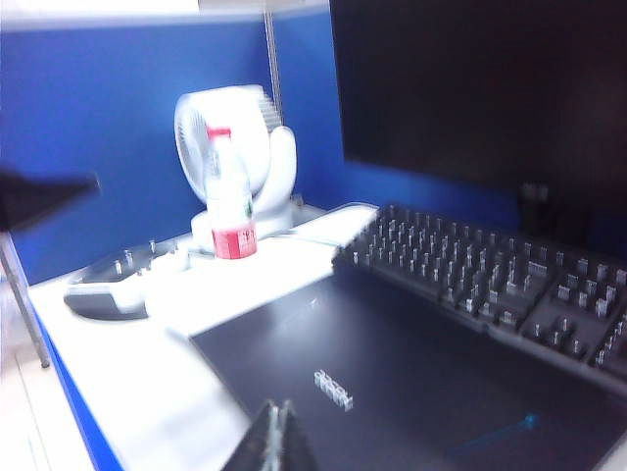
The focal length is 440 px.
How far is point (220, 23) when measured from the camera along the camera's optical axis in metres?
0.927

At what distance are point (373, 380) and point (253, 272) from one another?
0.982ft

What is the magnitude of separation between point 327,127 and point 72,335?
2.002ft

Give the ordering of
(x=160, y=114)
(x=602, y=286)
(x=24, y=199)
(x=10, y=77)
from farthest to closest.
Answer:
(x=160, y=114)
(x=10, y=77)
(x=602, y=286)
(x=24, y=199)

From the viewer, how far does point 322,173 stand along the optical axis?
101.2cm

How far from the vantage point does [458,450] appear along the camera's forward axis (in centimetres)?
32.7

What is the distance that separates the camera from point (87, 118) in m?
0.804

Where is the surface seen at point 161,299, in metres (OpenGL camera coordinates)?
(-0.217, -0.090, -0.615)

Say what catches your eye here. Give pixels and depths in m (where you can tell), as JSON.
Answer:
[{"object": "bottle", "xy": [231, 212], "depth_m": 0.605}, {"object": "lid", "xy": [218, 131], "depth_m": 0.588}, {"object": "white fan", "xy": [238, 145]}]

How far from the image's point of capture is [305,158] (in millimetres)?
1049

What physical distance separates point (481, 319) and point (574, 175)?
0.178 metres

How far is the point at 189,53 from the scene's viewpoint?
0.898 meters

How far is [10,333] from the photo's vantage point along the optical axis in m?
2.073

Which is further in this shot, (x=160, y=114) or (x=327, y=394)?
(x=160, y=114)

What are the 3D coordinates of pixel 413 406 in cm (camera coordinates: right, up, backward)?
(7.8, -14.2, -36.8)

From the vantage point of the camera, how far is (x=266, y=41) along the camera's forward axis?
1004 mm

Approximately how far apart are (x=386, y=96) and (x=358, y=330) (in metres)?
0.324

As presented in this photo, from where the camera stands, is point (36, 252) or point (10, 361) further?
point (10, 361)
